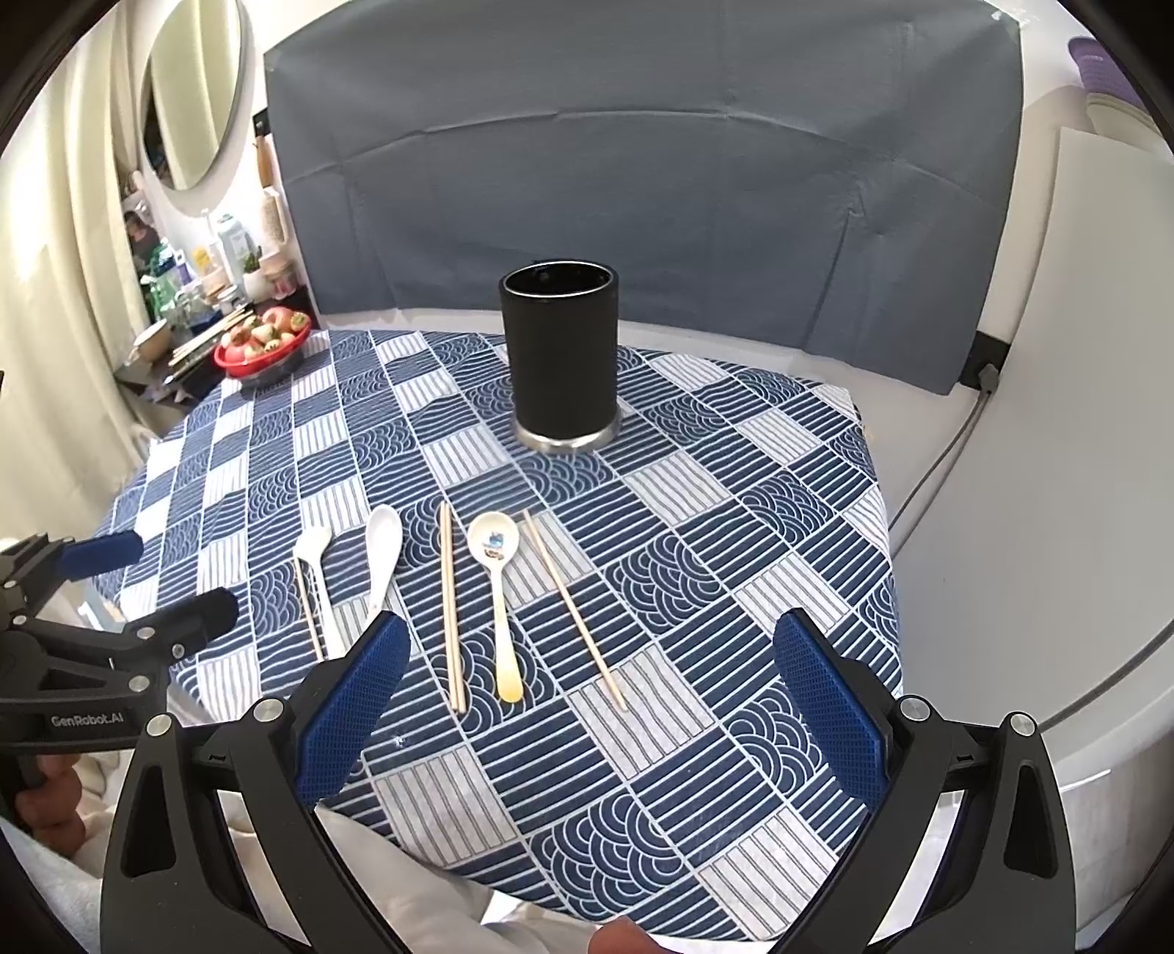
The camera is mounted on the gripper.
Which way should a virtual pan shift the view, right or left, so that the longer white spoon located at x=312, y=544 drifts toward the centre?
left
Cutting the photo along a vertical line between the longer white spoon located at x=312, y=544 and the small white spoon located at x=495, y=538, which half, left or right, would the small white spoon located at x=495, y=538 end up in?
right
